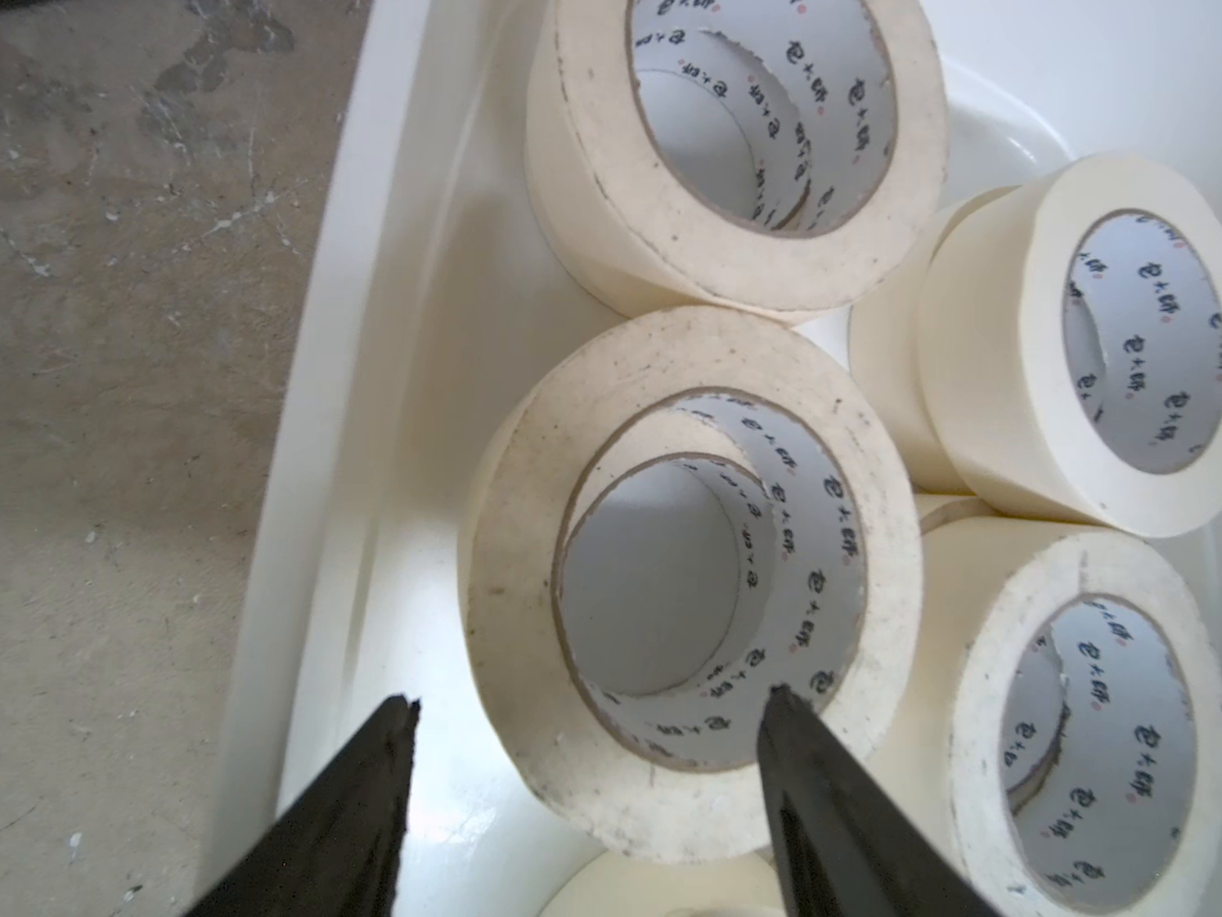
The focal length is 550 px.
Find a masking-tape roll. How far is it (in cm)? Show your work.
Position in the image: (635, 761)
Edge pixels: (503, 742), (876, 418)
Span in pixels = √((876 − 503)² + (742 − 418)²) = 494 px
True span ≈ 11.4 cm
Distance = focal length × true span ÷ span in pixels = 550 × 11.4 ÷ 494 = 12.7 cm
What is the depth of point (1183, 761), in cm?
16.8
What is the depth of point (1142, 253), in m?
0.196
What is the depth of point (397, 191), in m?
0.101
